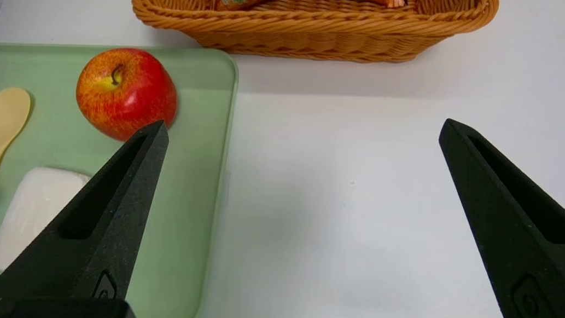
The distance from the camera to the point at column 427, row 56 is 0.35 meters.
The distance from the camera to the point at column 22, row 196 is 0.29 meters.
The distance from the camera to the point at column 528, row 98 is 0.33 meters.
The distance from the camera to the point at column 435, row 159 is 0.31 meters.
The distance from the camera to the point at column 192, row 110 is 0.34 meters.
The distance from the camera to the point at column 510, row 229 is 0.08 meters.
